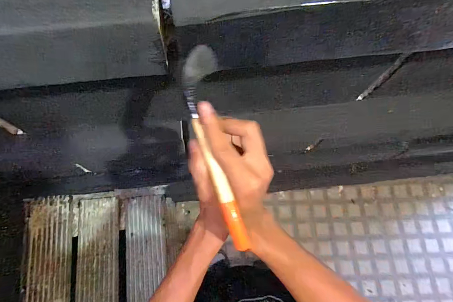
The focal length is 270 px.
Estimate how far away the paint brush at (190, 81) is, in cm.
25.3
